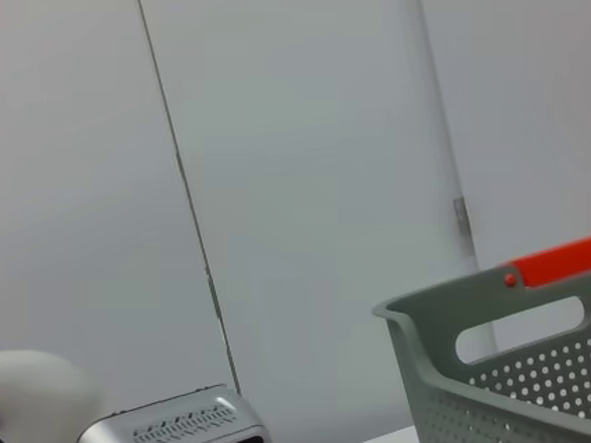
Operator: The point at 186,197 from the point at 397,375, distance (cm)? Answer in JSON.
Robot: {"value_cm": 31.7}
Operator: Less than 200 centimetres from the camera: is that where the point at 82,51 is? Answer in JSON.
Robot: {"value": true}
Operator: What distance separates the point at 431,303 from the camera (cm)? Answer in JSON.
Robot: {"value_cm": 60.6}
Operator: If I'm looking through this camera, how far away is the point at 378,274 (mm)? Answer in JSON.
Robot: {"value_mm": 956}
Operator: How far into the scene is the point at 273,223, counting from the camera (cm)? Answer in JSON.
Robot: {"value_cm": 93.1}
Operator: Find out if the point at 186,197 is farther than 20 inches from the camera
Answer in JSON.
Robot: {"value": true}
